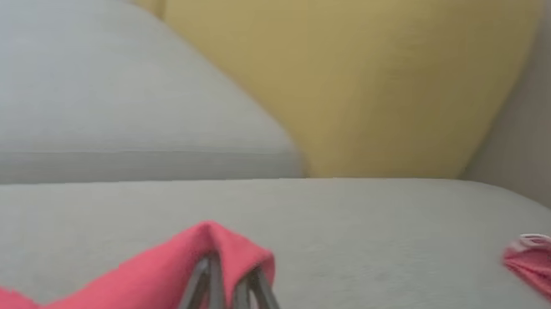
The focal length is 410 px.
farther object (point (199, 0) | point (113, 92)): Point (199, 0)
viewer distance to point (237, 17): 1.016 meters
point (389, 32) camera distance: 0.642 meters
